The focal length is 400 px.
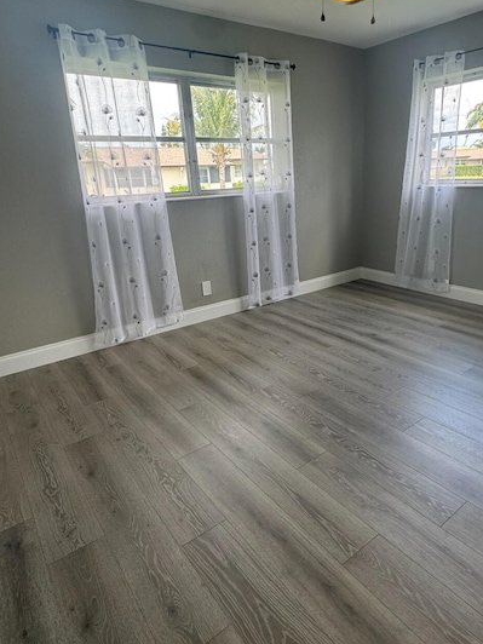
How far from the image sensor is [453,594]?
1.21 meters

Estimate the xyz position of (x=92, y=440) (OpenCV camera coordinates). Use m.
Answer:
(-0.75, 0.60, 2.20)

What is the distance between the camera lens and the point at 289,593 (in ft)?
4.25

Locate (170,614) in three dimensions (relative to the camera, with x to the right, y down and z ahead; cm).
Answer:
(-21, 90, 130)

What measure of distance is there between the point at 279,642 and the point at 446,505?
819 millimetres

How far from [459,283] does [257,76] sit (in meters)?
2.75

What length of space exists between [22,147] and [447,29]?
3.67m

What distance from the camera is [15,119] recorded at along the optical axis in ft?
9.00

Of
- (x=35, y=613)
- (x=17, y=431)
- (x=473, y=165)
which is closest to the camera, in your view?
(x=35, y=613)

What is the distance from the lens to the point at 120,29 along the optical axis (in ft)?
9.64

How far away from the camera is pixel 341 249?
15.2 ft

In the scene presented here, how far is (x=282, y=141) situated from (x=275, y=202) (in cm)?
58

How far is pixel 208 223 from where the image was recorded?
3633 millimetres

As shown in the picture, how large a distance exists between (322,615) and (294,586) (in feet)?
0.41

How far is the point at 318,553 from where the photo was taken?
55.6 inches

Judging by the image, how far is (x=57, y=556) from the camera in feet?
5.11

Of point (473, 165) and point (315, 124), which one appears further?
point (315, 124)

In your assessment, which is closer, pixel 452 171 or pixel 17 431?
pixel 17 431

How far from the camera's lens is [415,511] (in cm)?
152

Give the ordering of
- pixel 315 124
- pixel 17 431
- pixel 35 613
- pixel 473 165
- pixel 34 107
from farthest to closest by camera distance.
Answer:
pixel 315 124 > pixel 473 165 > pixel 34 107 > pixel 17 431 > pixel 35 613

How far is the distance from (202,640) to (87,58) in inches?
129

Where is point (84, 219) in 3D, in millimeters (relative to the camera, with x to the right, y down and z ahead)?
(-1127, -765, 3083)

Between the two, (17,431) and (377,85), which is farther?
(377,85)
